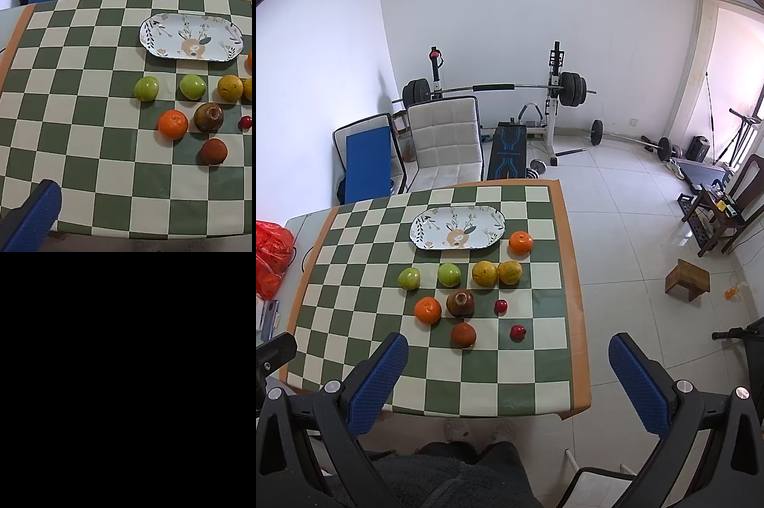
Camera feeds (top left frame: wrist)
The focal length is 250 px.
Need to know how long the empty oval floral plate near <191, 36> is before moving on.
0.284 m.
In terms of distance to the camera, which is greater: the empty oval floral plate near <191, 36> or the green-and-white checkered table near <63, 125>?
The empty oval floral plate.
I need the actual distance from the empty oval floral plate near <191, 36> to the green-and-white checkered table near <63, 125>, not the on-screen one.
0.405 m.
